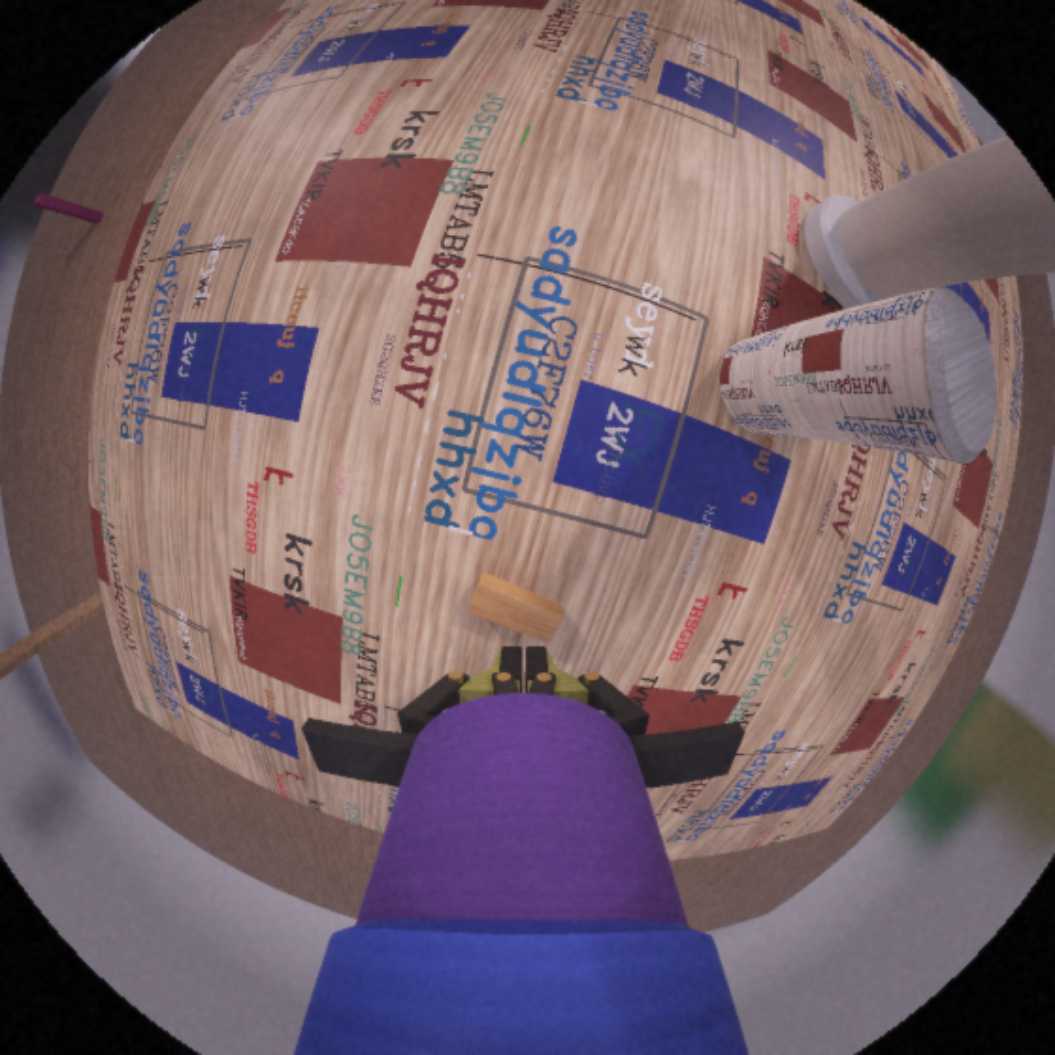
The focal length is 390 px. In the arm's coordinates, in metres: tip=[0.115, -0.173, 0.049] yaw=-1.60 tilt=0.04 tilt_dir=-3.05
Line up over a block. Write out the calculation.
Block: pixel (515, 607)
Spot straight below the gripper: (523, 602)
Offset right in the image ≈ -0.004 m
Offset up in the image ≈ -0.003 m
Image right, in the arm's axes = (cos(yaw), sin(yaw)) = (cos(-1.60), sin(-1.60)) = (-0.029, -1.000)
Image up, in the arm's axes = (-sin(yaw), cos(yaw)) = (1.000, -0.029)
Move = offset right × image right + offset up × image up = -0.004 × (-0.029, -1.000) + (-0.003) × (1.000, -0.029) = (-0.003, 0.004) m
Target = tip + move = (0.115, -0.173) + (-0.003, 0.004) = (0.112, -0.169) m
Length of the move = √((-0.003)² + 0.004²) = 0.005 m
Lined up already (within 0.02 m)? 0.005 < 0.02, so yes
